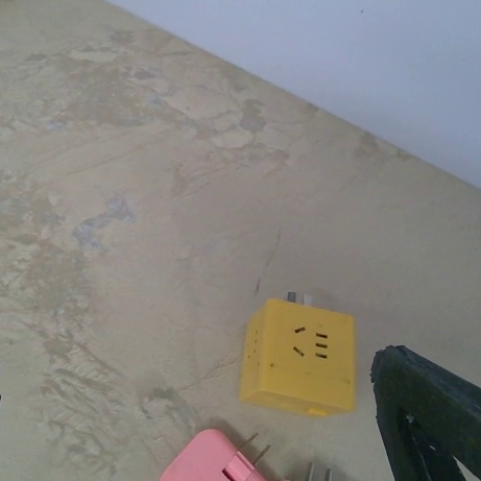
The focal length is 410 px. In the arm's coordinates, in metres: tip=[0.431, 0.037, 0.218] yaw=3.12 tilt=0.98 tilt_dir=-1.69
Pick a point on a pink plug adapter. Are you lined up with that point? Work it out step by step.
Pink plug adapter: pixel (208, 463)
Going straight down, the gripper lands at: (144, 428)
Gap right in the picture ≈ 0.040 m
Gap up in the picture ≈ -0.021 m
Picture right, in the arm's axes = (cos(yaw), sin(yaw)) = (cos(3.12), sin(3.12)) = (-1.000, 0.022)
Picture up, in the arm's axes = (-sin(yaw), cos(yaw)) = (-0.022, -1.000)
Move = gap right × picture right + gap up × picture up = 0.040 × (-1.000, 0.022) + (-0.021) × (-0.022, -1.000) = (-0.040, 0.022) m
Target = tip + move = (0.431, 0.037) + (-0.040, 0.022) = (0.391, 0.059) m
Distance to move = √((-0.040)² + 0.022²) = 0.046 m
Lined up (within 0.02 m)? 0.046 ≥ 0.02, so no
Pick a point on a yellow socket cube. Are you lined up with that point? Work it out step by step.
Yellow socket cube: pixel (298, 359)
Going straight down, the gripper lands at: (144, 428)
Gap right in the picture ≈ 0.089 m
Gap up in the picture ≈ 0.035 m
Picture right, in the arm's axes = (cos(yaw), sin(yaw)) = (cos(3.12), sin(3.12)) = (-1.000, 0.022)
Picture up, in the arm's axes = (-sin(yaw), cos(yaw)) = (-0.022, -1.000)
Move = gap right × picture right + gap up × picture up = 0.089 × (-1.000, 0.022) + 0.035 × (-0.022, -1.000) = (-0.090, -0.033) m
Target = tip + move = (0.431, 0.037) + (-0.090, -0.033) = (0.341, 0.004) m
Distance to move = √((-0.090)² + (-0.033)²) = 0.096 m
Lined up (within 0.02 m)? 0.096 ≥ 0.02, so no
